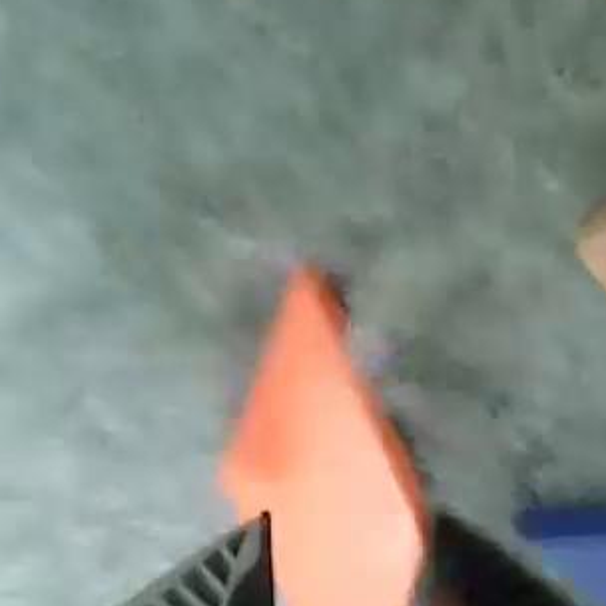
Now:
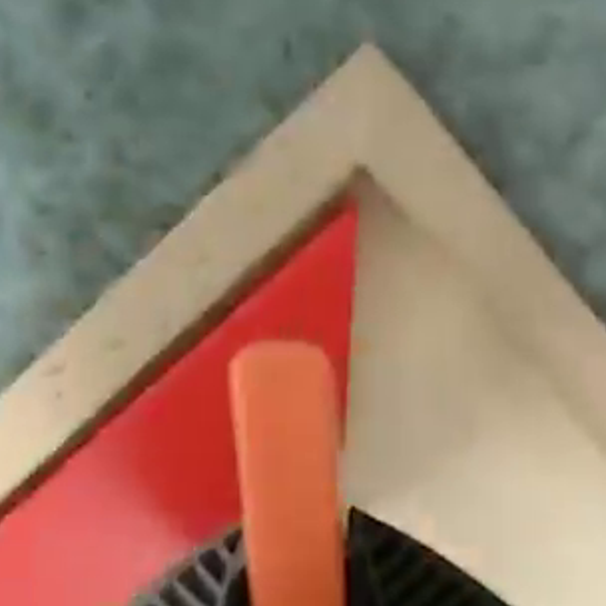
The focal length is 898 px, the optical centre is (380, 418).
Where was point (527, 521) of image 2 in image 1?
out of view
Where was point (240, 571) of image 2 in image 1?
on the gripper
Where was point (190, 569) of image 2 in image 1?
on the gripper
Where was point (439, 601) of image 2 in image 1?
on the gripper
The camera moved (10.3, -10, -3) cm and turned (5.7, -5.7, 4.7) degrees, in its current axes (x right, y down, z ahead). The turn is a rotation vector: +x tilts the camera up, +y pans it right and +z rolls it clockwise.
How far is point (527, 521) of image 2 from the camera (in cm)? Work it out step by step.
Same point in image 1: out of view, so can't triangulate
Estimated depth ≈ 12.9 cm
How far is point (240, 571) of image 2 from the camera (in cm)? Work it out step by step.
Same point in image 1: it moves with the camera, so can't triangulate
Estimated depth ≈ 11.1 cm
